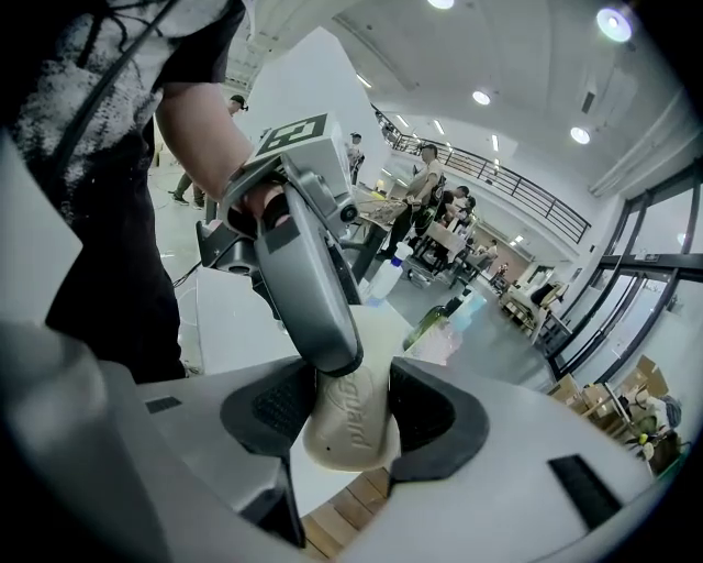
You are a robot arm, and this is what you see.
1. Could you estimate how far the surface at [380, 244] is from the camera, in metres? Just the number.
0.383
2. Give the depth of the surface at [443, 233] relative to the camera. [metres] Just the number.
2.328
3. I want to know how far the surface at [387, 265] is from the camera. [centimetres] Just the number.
34.8
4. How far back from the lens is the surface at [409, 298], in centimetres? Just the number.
170.6
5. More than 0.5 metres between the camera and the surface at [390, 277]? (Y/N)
N
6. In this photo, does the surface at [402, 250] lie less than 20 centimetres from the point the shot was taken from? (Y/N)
N
